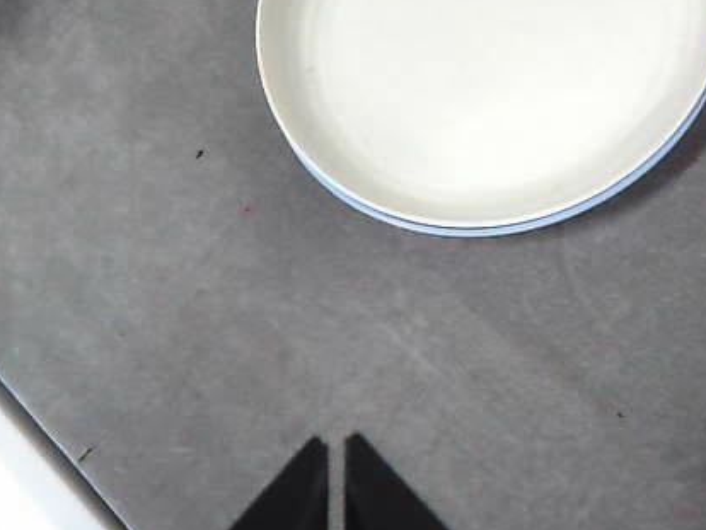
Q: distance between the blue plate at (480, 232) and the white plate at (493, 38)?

Around 9.9 centimeters

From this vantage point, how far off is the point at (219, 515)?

Around 33.5 centimeters

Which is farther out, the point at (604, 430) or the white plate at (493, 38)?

The white plate at (493, 38)

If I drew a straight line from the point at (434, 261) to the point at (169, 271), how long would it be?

Around 13.0 centimeters

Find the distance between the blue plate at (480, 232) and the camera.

Around 32.3 centimeters

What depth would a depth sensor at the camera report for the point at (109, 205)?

Around 39.6 centimeters

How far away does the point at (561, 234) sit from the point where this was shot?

Around 33.3 centimeters

